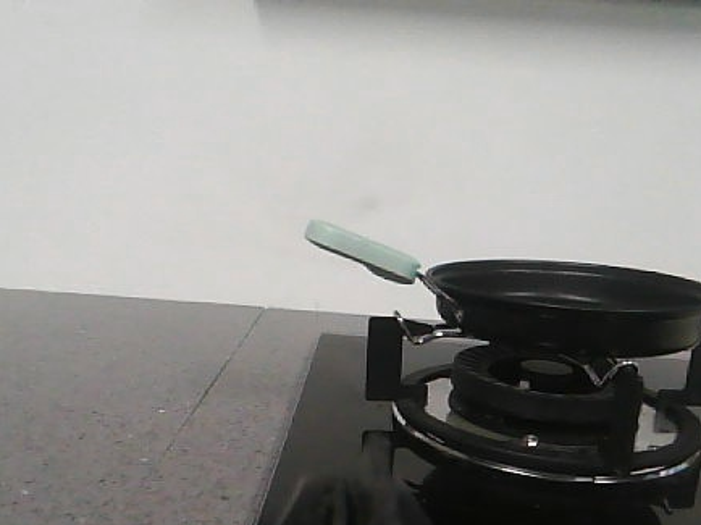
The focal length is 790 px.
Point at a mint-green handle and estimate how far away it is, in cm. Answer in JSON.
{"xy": [381, 259], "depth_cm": 37.3}
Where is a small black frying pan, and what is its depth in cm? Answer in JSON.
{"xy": [633, 327], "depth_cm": 37.8}
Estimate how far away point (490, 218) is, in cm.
72.6
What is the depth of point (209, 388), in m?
0.526
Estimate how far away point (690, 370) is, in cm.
49.6
